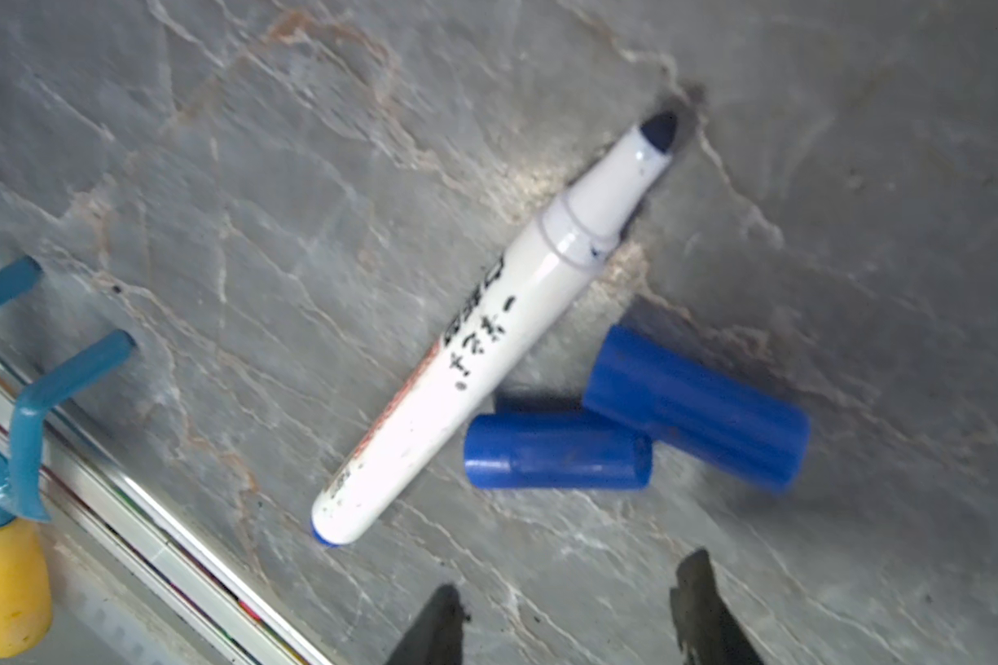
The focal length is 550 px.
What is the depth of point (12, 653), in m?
0.236
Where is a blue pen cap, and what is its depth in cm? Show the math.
Pixel: (685, 405)
Edge pixels: (595, 363), (801, 458)
Size in pixels = √((801 − 595)² + (458 − 363)²) = 227 px
Real size ≈ 3.4 cm
Depth = focal length × real size / size in pixels = 550 × 3.4 / 227 = 8.2 cm
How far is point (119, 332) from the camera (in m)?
0.148
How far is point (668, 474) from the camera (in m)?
0.106
